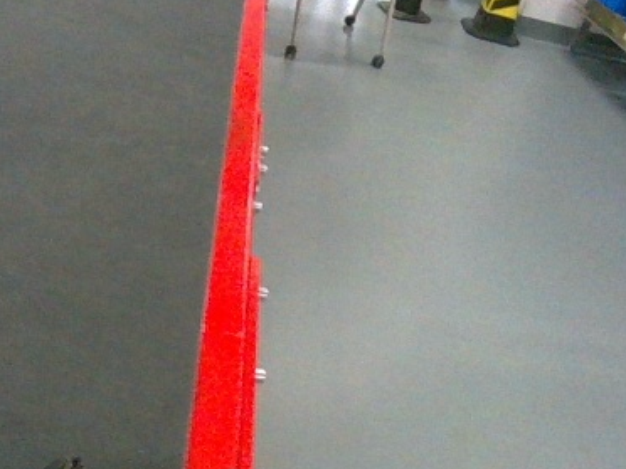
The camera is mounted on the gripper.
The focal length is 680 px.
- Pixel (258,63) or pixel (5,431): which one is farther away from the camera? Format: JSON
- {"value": "pixel (258,63)"}
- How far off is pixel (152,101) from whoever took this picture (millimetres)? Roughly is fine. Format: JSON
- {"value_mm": 716}
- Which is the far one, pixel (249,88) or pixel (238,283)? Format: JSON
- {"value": "pixel (249,88)"}
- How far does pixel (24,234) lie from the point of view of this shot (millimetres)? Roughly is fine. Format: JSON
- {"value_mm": 492}
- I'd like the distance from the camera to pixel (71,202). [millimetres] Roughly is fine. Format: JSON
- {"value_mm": 538}
